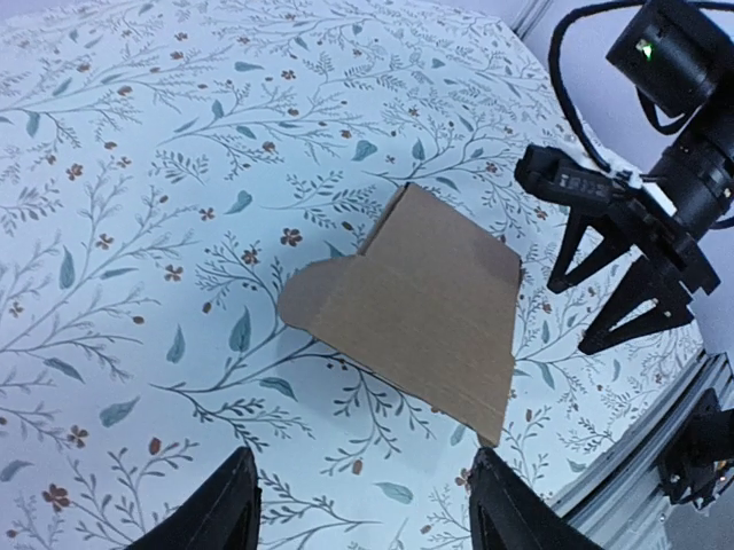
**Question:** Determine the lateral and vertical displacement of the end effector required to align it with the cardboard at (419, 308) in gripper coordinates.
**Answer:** right by 1.1 inches and down by 0.8 inches

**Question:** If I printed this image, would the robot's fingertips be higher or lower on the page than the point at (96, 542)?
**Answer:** higher

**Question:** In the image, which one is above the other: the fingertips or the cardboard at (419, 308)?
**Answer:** the cardboard at (419, 308)

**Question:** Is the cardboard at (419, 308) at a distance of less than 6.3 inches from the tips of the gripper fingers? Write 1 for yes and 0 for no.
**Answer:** 1

